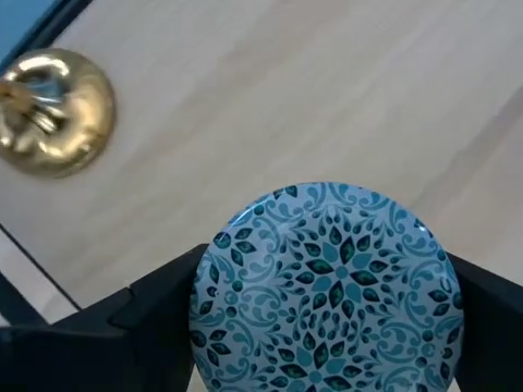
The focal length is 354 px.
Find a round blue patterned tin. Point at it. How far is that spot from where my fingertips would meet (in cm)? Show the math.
Where the fingertips would meet: at (316, 261), depth ≈ 11.0 cm
Round blue patterned tin: at (326, 285), depth ≈ 7.9 cm
Forward = object depth - fingertip depth = 7.9 - 11.0 = -3.1 cm
Right of the fingertips ≈ 0.0 cm
Down from the fingertips ≈ 0.0 cm
Total distance = √(forward² + right² + down²) = √((-3.1)² + 0.0² + 0.0²) = 3.1 cm
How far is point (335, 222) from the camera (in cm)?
8.1
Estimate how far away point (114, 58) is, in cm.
18.4
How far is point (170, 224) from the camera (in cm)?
17.7
